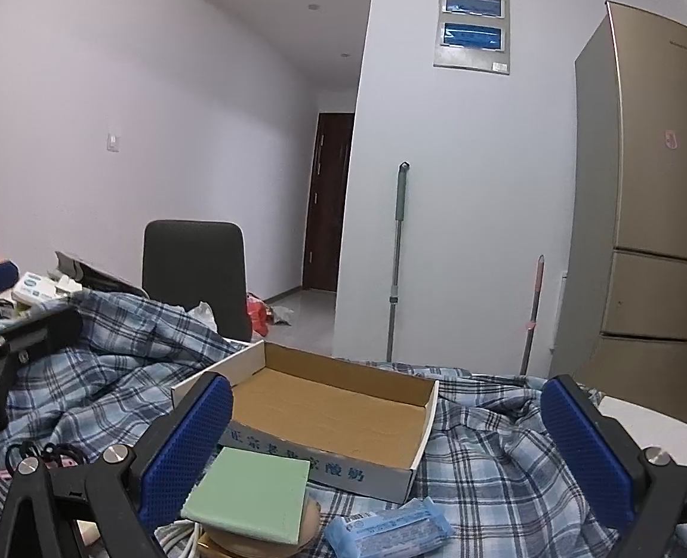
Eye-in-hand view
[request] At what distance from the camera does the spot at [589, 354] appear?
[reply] approx. 94.1 centimeters
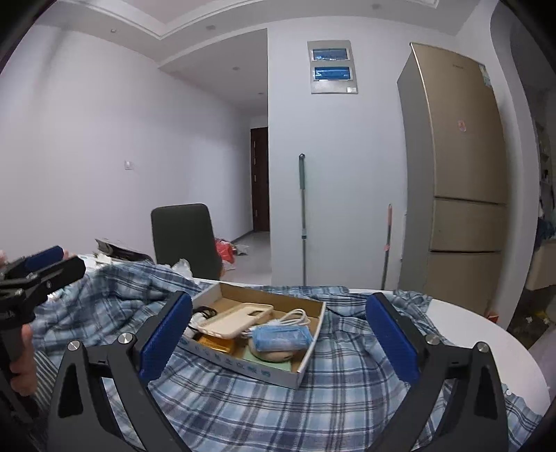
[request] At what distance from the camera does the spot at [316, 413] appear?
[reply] approx. 18.5 centimeters
